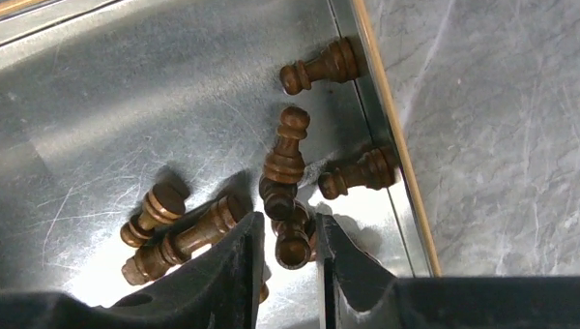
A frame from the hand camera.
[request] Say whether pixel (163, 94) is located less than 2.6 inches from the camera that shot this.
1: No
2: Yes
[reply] 1
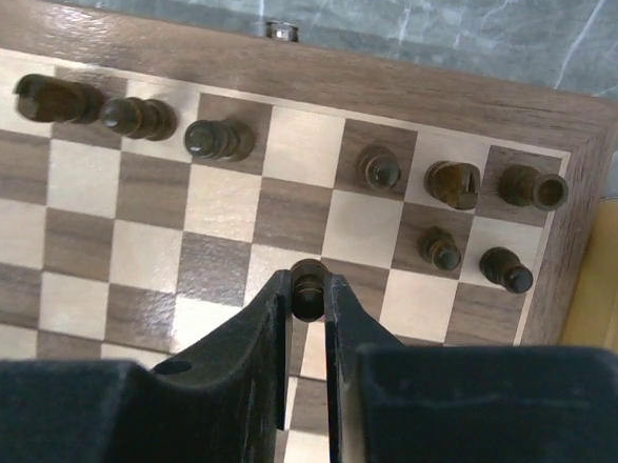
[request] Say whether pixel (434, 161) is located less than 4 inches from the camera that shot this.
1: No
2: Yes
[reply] 1
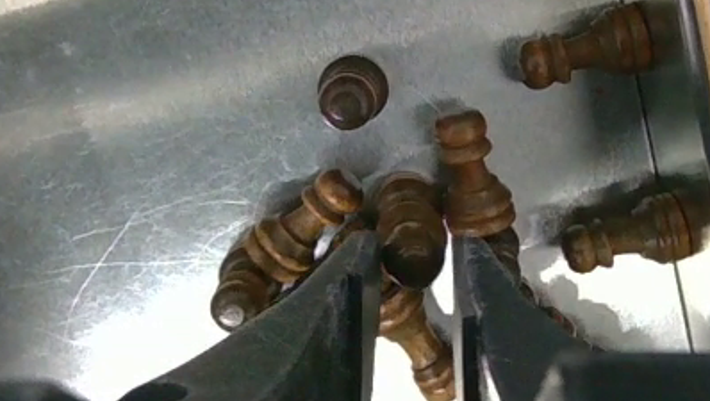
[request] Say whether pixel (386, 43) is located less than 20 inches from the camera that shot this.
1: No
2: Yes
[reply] 2
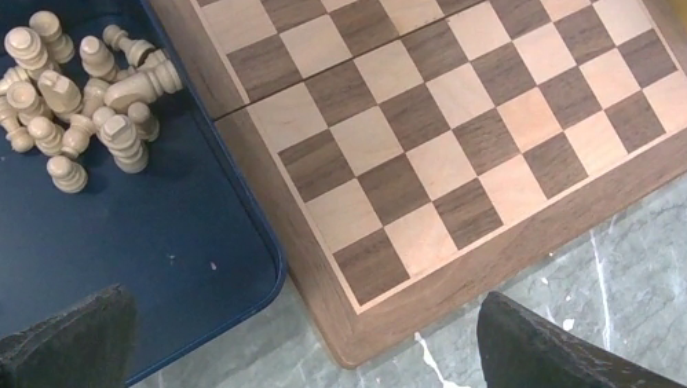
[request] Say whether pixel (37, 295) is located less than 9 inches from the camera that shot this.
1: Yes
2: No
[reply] 2
